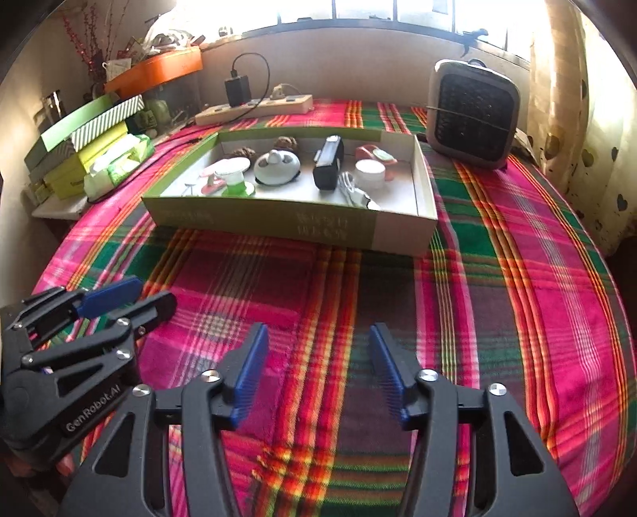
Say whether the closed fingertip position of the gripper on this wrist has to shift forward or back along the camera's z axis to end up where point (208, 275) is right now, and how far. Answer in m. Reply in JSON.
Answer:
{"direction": "forward", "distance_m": 0.033}

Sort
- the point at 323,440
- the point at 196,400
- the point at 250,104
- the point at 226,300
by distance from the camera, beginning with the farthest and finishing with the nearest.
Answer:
the point at 250,104
the point at 226,300
the point at 323,440
the point at 196,400

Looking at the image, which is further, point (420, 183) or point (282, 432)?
point (420, 183)

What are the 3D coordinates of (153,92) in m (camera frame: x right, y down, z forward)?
(-0.395, -0.422, 0.378)

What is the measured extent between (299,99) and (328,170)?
1.041ft

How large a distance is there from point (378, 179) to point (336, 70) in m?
0.458

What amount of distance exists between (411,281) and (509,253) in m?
0.102

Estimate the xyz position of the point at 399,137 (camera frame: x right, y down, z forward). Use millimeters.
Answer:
(90, -140, 227)

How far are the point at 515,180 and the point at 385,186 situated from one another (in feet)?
0.703

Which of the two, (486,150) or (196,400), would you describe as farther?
(486,150)

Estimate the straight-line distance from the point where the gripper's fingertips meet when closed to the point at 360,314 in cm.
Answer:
2.7

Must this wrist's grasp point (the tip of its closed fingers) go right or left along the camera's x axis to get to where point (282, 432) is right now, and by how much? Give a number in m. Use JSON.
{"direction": "left", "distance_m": 0.018}

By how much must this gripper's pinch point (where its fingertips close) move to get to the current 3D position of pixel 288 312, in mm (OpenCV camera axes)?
(-17, -10, 12)

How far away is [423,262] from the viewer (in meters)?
0.158

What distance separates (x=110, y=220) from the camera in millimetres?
232

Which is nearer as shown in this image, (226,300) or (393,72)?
(226,300)

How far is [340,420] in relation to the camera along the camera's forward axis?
0.101 meters

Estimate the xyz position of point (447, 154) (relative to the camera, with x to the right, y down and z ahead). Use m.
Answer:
(0.170, -0.146, 0.262)

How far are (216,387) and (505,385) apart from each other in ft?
0.485

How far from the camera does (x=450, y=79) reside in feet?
0.615

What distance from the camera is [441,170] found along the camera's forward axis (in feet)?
0.790

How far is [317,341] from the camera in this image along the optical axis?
0.422 ft

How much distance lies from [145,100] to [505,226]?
74.0 centimetres

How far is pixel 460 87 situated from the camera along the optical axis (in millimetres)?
188

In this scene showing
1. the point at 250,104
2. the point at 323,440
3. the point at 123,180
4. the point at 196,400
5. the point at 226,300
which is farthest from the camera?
the point at 250,104

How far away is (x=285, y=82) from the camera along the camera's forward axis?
1.602 feet

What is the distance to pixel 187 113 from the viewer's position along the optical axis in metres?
0.508
